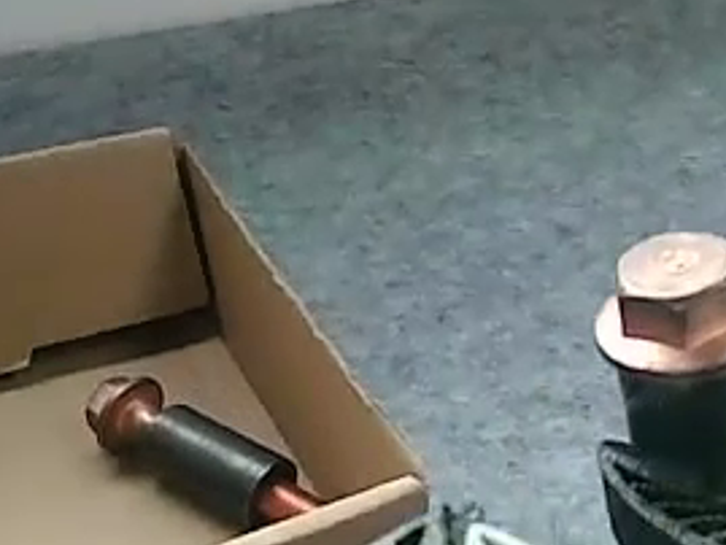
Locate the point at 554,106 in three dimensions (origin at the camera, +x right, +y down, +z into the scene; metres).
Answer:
(0.073, -0.063, 0.463)

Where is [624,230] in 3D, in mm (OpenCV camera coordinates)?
(86, -14, 398)

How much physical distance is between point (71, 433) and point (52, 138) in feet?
0.485

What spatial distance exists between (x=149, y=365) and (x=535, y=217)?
0.452 feet

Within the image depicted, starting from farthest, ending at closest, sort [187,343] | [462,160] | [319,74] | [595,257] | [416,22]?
[416,22] → [319,74] → [462,160] → [595,257] → [187,343]

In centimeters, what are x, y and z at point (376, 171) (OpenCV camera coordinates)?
(0.5, -3.5, 42.5)

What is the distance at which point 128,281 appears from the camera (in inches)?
13.55

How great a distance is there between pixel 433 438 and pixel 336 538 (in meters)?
0.095

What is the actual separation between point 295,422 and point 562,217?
0.140 meters

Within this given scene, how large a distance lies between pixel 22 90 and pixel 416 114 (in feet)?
0.460

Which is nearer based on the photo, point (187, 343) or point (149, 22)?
point (187, 343)

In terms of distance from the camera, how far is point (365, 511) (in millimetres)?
230

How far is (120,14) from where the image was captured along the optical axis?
49.4 centimetres

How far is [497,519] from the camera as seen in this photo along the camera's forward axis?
30.0 cm

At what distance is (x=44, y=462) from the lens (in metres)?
0.315

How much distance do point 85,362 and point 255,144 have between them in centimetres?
12.2

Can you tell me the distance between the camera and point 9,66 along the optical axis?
477 millimetres

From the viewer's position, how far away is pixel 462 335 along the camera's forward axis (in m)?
0.357

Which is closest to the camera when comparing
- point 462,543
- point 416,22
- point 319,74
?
point 462,543

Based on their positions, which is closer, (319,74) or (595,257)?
(595,257)

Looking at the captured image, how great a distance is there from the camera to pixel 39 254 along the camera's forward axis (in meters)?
0.334

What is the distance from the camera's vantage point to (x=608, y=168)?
428 mm

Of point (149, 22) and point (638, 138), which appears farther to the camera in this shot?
point (149, 22)
